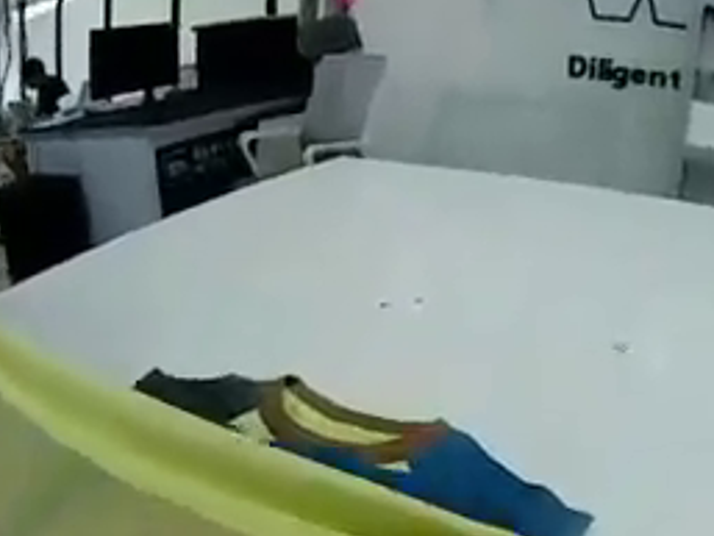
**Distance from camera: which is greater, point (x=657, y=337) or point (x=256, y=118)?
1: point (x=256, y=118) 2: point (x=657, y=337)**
1

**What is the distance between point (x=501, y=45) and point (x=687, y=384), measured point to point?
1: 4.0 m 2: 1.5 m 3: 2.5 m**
3

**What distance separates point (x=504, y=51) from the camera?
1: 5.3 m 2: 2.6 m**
2

